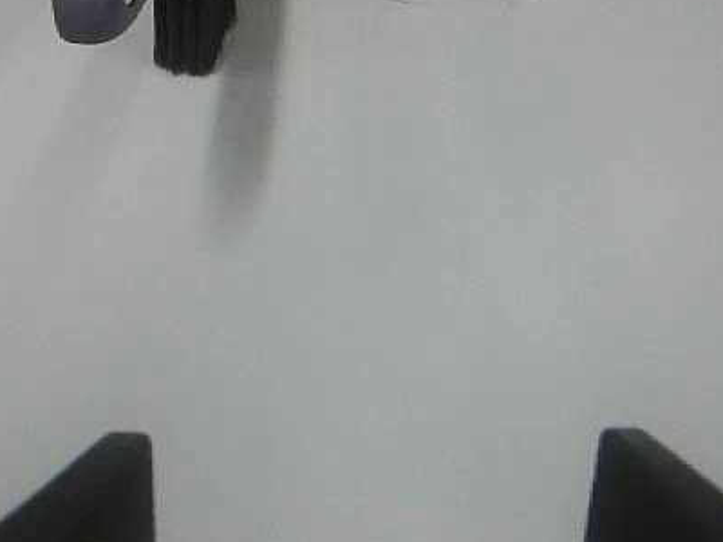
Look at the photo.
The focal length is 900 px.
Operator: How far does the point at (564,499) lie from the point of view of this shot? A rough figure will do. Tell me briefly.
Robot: 36 cm from the camera.
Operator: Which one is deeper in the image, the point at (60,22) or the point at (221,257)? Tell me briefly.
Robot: It would be the point at (221,257).
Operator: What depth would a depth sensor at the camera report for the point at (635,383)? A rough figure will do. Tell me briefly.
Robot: It's about 39 cm away.
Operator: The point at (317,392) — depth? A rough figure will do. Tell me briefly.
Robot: It's about 38 cm away.
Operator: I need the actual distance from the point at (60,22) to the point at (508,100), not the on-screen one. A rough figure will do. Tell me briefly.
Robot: Roughly 25 cm.
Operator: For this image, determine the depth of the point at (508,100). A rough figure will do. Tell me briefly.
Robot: Looks like 50 cm.
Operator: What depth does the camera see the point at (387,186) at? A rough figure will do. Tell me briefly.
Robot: The camera is 46 cm from the point at (387,186).
